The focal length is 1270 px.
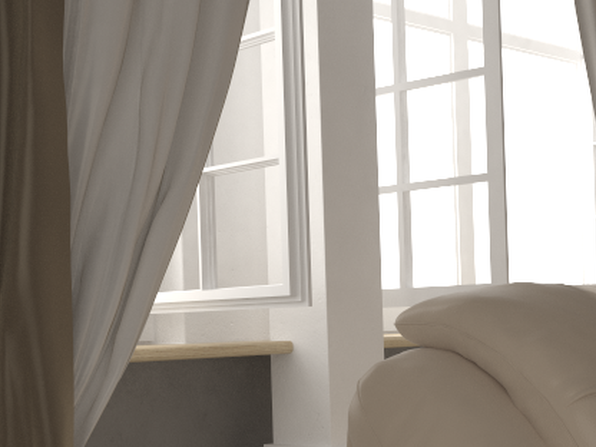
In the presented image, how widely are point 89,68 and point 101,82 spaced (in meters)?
0.03

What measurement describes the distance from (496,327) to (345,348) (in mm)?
1177

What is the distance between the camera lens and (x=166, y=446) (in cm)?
312

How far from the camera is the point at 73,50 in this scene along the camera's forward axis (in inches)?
85.5

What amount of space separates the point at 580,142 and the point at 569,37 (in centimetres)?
39

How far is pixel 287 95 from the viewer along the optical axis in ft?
8.93

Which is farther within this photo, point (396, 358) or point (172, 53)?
point (172, 53)

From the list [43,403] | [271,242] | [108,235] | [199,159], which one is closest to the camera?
[43,403]

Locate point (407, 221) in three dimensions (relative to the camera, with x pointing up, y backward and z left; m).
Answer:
(0.01, -3.45, -0.30)

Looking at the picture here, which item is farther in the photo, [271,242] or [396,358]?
[271,242]

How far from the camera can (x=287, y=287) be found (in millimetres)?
2689

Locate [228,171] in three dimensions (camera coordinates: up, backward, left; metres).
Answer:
(0.12, -2.90, 0.16)

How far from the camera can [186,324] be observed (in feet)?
10.5

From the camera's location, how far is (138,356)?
277 centimetres

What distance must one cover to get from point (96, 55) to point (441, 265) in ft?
7.28

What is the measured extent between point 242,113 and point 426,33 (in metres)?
1.02

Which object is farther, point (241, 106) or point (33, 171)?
point (241, 106)

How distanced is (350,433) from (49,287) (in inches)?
20.5

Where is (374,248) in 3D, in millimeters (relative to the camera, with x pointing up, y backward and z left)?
(-63, -3162, -191)

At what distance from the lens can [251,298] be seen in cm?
282

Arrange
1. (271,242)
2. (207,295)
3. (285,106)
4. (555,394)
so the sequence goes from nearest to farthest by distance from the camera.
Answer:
(555,394)
(285,106)
(207,295)
(271,242)

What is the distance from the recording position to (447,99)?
4210 mm

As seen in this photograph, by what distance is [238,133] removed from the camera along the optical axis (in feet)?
11.0
